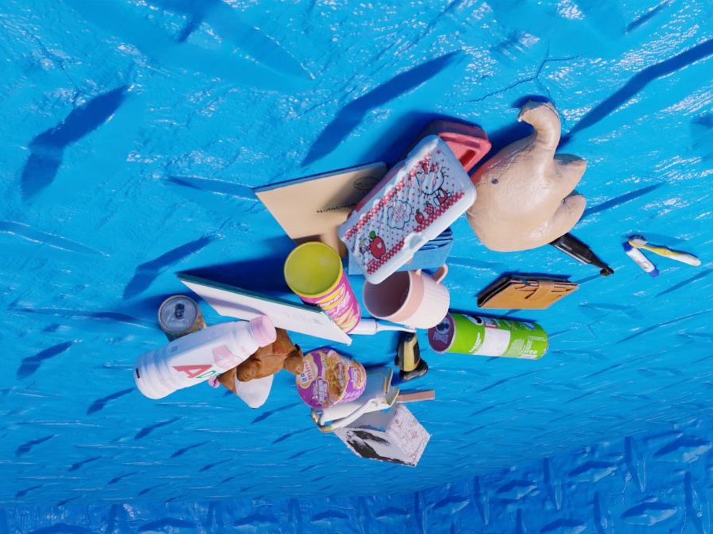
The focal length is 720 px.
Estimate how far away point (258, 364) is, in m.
1.134
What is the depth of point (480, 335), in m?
1.246
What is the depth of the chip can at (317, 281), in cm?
97.4
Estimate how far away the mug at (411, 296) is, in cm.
102.5
